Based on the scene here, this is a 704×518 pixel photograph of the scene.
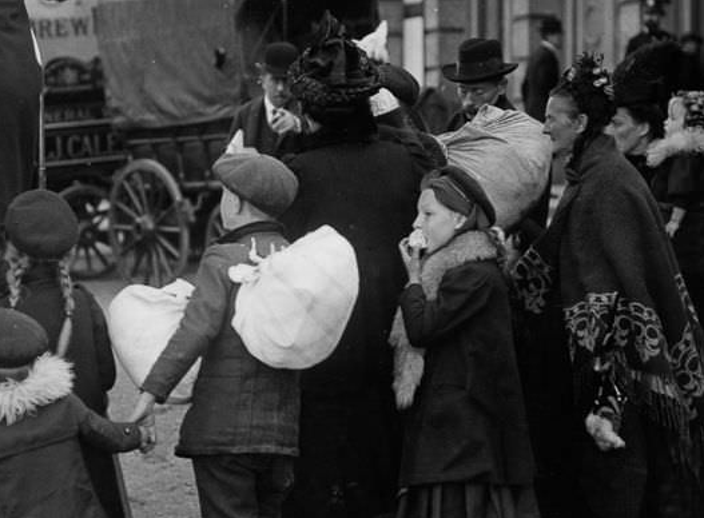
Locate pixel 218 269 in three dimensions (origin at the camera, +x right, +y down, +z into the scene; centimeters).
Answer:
(-38, 3, 480)

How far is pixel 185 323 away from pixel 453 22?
1940cm

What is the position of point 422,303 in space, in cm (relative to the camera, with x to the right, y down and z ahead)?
(21, 14, 511)

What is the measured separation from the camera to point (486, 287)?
514 cm

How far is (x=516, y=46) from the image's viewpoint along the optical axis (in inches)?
859

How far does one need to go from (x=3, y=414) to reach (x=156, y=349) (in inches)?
27.8

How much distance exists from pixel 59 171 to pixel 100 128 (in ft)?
2.11

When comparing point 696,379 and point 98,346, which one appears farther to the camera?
point 696,379

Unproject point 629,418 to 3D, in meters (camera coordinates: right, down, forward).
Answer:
(0.95, 0.54, 5.77)

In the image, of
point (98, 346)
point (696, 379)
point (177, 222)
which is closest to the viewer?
point (98, 346)

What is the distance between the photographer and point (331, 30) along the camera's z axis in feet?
18.2

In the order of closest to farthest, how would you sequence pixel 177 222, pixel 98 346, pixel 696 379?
pixel 98 346 < pixel 696 379 < pixel 177 222

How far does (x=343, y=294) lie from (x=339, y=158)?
904mm

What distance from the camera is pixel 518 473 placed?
5166 mm

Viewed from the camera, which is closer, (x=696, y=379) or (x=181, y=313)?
(x=181, y=313)

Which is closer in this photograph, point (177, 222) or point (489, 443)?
point (489, 443)

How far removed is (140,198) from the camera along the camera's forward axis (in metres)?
16.0

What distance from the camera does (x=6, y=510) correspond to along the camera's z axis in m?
4.17

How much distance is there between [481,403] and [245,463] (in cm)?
79

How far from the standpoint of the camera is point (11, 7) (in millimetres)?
6035

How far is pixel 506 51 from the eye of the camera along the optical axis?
22078 millimetres

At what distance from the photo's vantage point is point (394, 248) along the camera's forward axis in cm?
558

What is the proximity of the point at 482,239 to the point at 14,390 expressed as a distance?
167 cm
